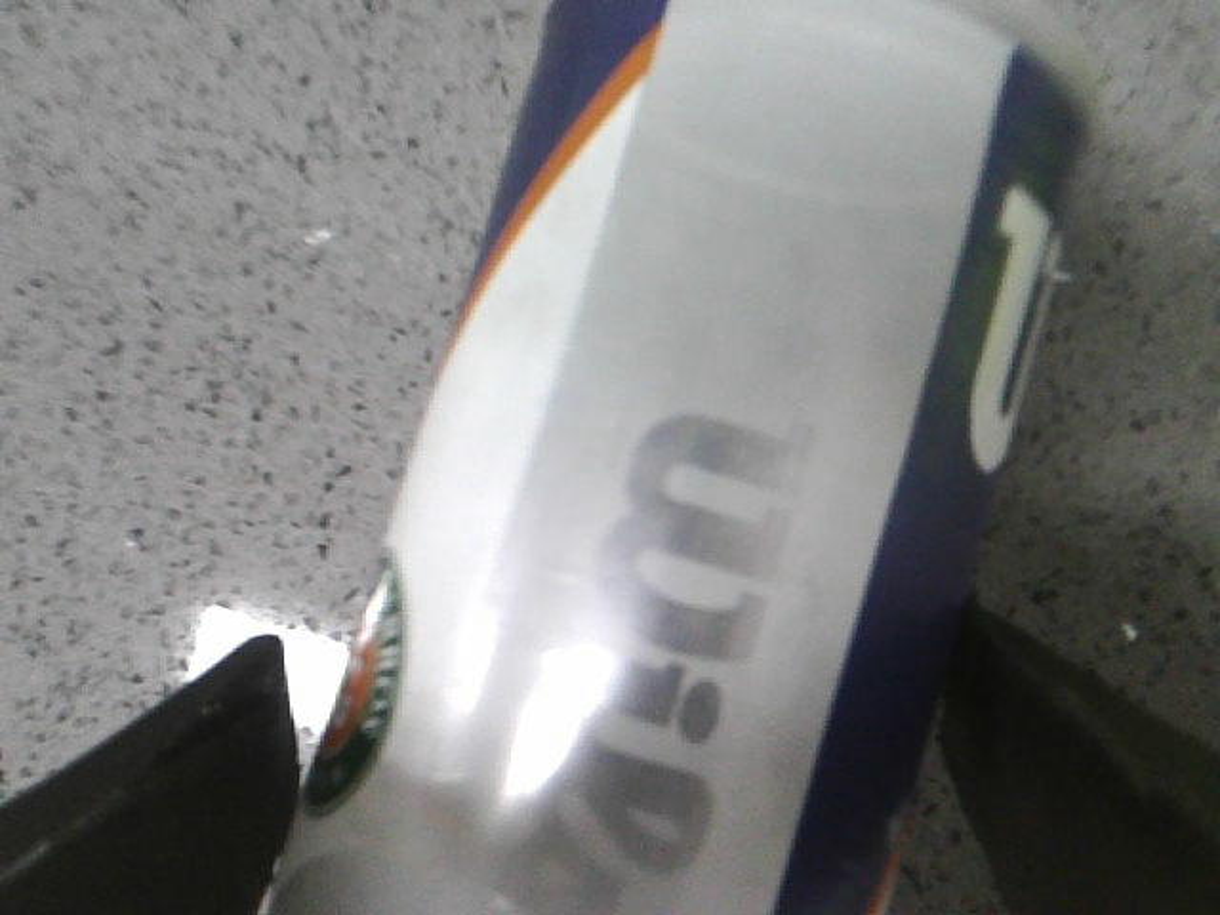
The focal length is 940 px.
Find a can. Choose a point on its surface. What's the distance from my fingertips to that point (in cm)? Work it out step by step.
Where the fingertips would meet: pixel (628, 693), depth ≈ 11.7 cm
Can: pixel (650, 656), depth ≈ 9.1 cm
Ahead = object depth - fingertip depth = 9.1 - 11.7 = -2.6 cm
Right of the fingertips ≈ 0.2 cm
Down from the fingertips ≈ -1.1 cm
Distance = √(ahead² + right² + down²) = √((-2.6)² + 0.2² + (-1.1)²) = 2.8 cm
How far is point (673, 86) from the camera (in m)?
0.097
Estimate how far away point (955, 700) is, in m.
0.112
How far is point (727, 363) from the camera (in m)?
0.094
